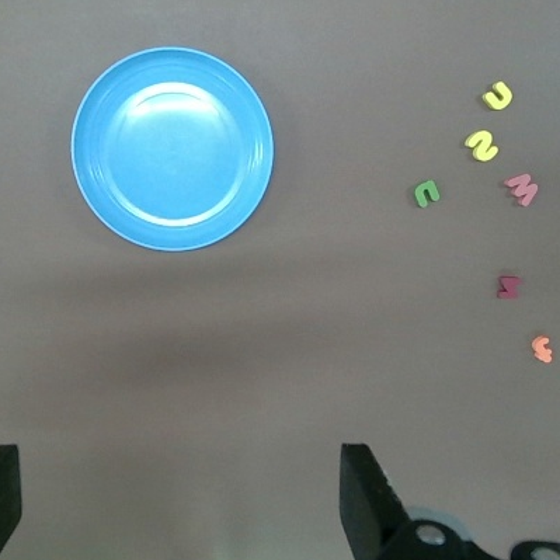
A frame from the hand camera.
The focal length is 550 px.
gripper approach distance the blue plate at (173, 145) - 396mm
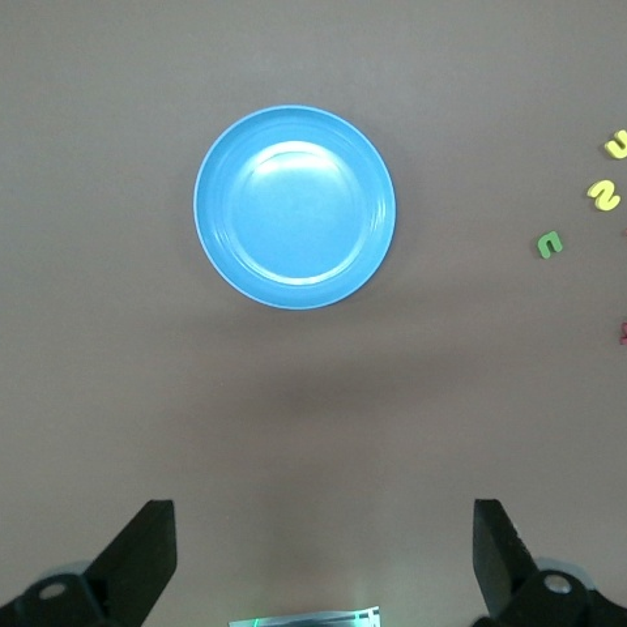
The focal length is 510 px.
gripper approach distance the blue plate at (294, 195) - 359mm
